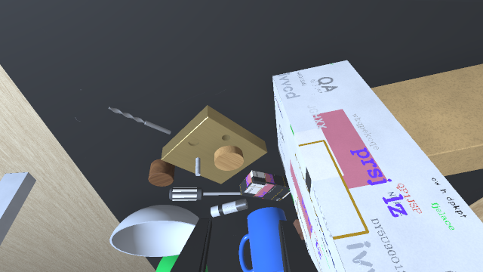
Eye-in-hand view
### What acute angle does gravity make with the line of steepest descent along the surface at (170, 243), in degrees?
33

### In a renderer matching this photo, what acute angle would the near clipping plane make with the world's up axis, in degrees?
43

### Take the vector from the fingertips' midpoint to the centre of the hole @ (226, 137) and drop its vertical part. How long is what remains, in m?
0.071

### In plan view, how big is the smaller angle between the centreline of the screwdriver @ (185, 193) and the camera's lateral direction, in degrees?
11

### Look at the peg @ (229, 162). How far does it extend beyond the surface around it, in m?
0.011

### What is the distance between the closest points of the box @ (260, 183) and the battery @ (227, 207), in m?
0.032

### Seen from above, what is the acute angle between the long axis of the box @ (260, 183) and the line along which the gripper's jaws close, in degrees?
27

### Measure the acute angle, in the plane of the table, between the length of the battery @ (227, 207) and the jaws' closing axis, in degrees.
16

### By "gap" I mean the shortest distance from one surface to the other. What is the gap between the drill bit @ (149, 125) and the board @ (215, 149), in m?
0.008

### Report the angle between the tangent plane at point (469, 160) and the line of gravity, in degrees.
90

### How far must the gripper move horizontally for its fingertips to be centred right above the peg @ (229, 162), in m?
0.103

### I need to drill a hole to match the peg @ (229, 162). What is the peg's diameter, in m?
0.036

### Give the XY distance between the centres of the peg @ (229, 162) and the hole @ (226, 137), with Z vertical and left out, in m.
0.032

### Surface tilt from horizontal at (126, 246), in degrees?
70

